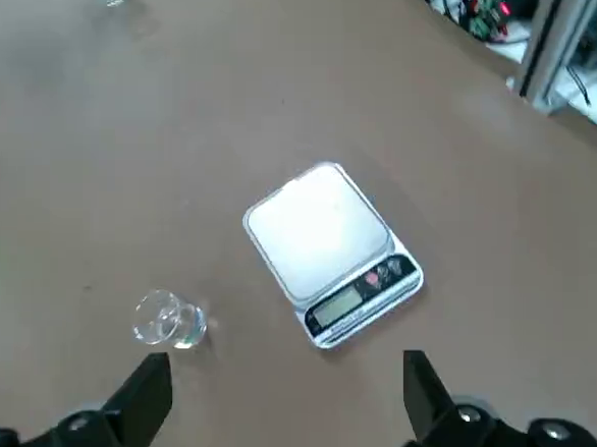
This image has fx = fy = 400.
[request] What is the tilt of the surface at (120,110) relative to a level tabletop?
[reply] 0 deg
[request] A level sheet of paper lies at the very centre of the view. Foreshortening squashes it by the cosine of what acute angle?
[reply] 28 deg
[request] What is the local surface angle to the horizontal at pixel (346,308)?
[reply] 2 deg
